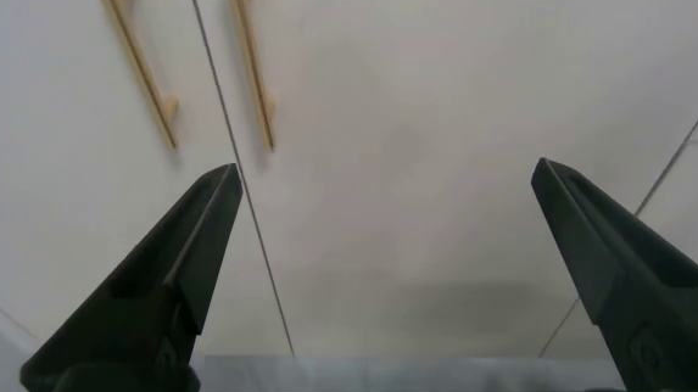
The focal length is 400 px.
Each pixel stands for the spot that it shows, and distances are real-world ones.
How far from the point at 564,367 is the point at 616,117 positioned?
615 mm

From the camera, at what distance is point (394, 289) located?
504 mm

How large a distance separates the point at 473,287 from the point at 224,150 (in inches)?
13.72

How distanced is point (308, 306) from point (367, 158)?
273 millimetres

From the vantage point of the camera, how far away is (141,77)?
0.896ft

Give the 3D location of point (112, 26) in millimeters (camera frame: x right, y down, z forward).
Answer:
(-159, -115, 266)

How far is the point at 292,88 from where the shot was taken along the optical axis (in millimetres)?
300

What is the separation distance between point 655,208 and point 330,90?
35.8 cm

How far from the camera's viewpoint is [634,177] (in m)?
0.36

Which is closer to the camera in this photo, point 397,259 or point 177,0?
point 177,0

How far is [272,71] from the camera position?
0.29 metres

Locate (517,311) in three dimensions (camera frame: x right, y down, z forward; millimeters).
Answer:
(235, 161, 543)

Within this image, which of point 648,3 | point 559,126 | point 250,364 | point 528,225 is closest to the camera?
point 648,3

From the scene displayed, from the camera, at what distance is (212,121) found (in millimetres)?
322

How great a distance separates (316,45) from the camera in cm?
27.5

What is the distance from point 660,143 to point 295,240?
0.36m

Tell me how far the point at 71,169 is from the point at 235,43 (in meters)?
0.21

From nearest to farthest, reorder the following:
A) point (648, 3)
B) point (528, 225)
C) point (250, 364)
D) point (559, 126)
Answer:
point (648, 3), point (559, 126), point (528, 225), point (250, 364)

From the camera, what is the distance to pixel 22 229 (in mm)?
421

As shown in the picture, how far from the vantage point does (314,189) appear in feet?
1.24

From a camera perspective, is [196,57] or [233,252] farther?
[233,252]

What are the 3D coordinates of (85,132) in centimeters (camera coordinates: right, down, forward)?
(-21.9, -5.3, 33.1)

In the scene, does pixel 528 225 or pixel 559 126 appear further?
pixel 528 225
